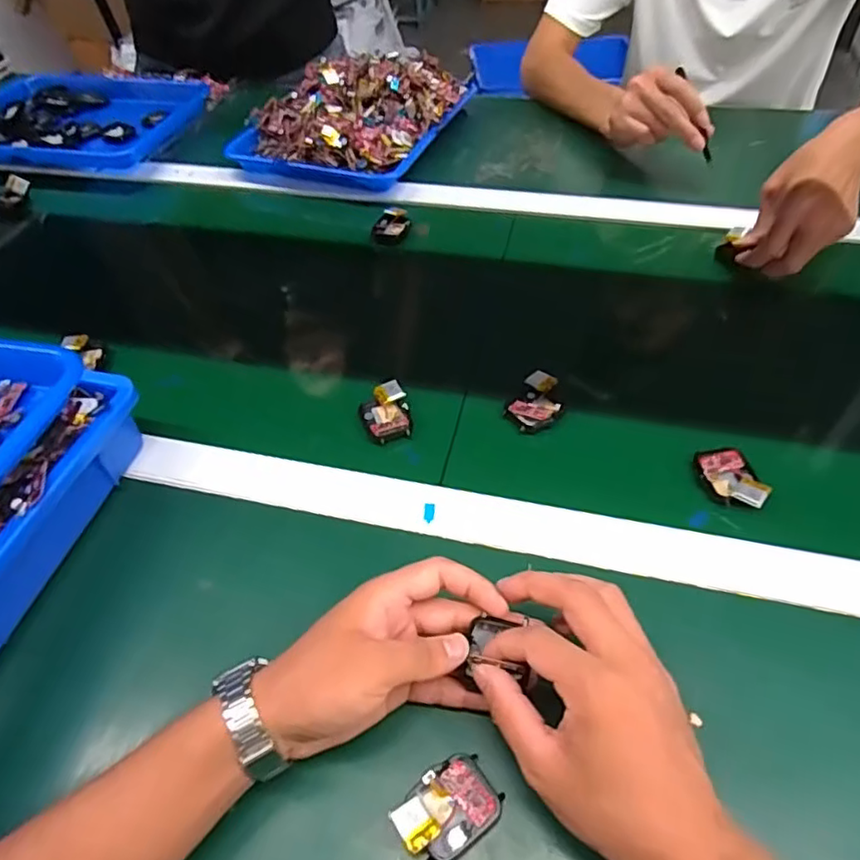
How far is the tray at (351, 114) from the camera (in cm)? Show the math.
Opposite edges: (225, 157), (474, 85)
Physical span: about 35.4 cm
Span in the image = sqrt((474 - 225)^2 + (157 - 85)^2) = 259 px
Focal length: about 600 px
Depth = focal length * physical span / span in the image = 600 * 35.4 / 259 = 82.0 cm
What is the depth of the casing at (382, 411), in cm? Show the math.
Opposite edges: (379, 384), (393, 440)
Physical span: about 4.8 cm
Span in the image = sqrt((393 - 379)^2 + (440 - 384)^2) = 58 px
Depth = focal length * physical span / span in the image = 600 * 4.8 / 58 = 49.7 cm
